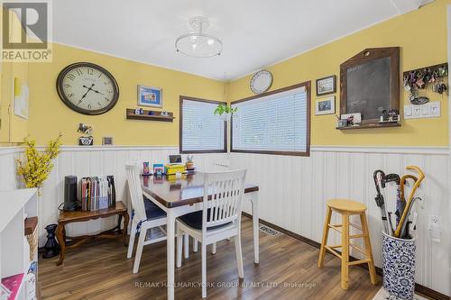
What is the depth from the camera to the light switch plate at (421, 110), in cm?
166.7
